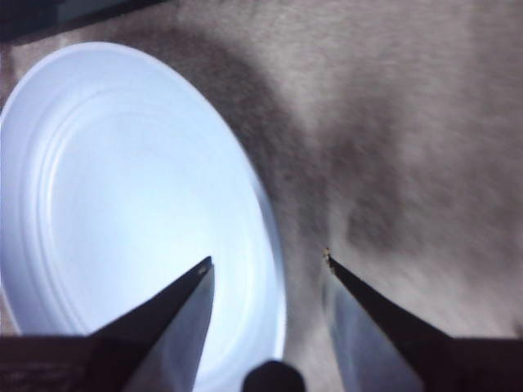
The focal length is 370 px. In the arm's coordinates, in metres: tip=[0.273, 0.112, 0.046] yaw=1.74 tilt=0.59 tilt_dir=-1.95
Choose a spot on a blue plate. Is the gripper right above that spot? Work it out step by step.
Blue plate: pixel (122, 187)
Spot straight below the gripper: (316, 258)
Gap right in the picture: about -0.109 m
Gap up in the picture: about 0.027 m
Picture right, in the arm's axes = (cos(yaw), sin(yaw)) = (cos(1.74), sin(1.74)) = (-0.168, 0.986)
Picture up, in the arm's axes = (-sin(yaw), cos(yaw)) = (-0.986, -0.168)
Move = gap right * picture right + gap up * picture up = -0.109 * (-0.168, 0.986) + 0.027 * (-0.986, -0.168) = (-0.008, -0.112) m
Goal = tip + move = (0.273, 0.112) + (-0.008, -0.112) = (0.265, 0.000) m
Distance to move = sqrt((-0.008)^2 + (-0.112)^2) = 0.112 m
Lined up (within 0.02 m)? 0.112 >= 0.02, so no
